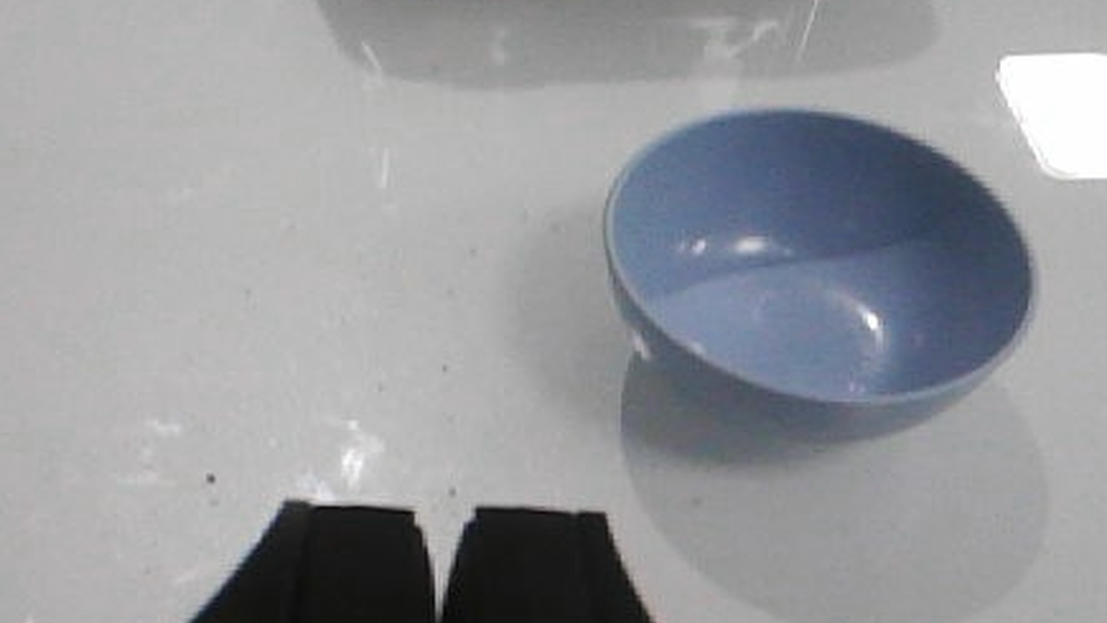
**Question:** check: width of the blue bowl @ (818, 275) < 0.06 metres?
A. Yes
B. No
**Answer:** B

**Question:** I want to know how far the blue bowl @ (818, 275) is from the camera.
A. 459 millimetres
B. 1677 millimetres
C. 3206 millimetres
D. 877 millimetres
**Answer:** A

